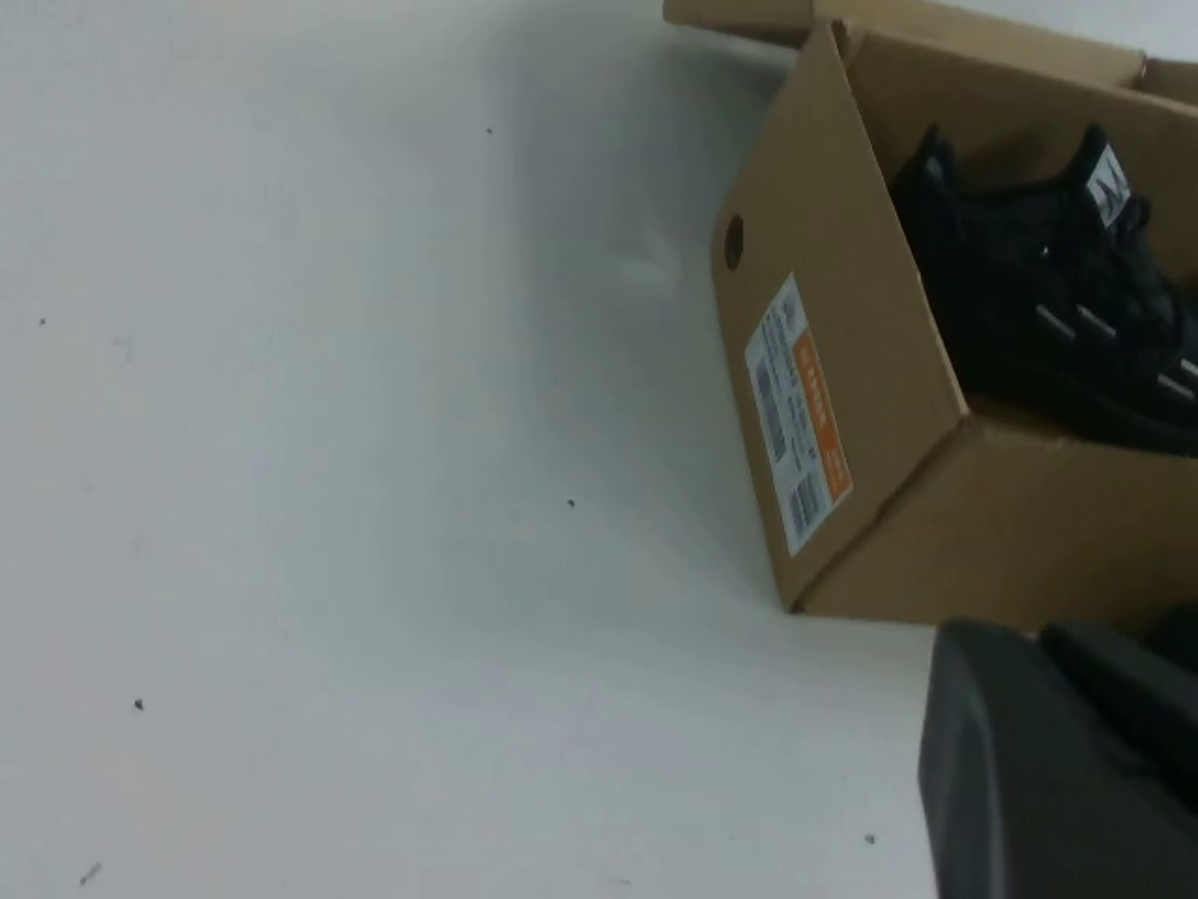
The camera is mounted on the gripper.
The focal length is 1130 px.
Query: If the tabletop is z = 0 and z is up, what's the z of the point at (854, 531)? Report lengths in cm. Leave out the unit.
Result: 5.9
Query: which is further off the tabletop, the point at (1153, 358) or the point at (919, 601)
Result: point at (1153, 358)
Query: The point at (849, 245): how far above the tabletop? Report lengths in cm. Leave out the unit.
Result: 10.3
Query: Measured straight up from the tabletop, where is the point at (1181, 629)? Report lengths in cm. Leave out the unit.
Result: 3.8
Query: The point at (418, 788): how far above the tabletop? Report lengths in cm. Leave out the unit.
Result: 0.0
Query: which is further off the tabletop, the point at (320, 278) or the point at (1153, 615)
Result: point at (1153, 615)
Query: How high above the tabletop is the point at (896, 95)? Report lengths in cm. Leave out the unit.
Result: 10.0
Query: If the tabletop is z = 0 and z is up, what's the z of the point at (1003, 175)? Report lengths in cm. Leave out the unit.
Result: 7.4
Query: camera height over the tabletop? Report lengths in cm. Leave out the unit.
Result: 34.6
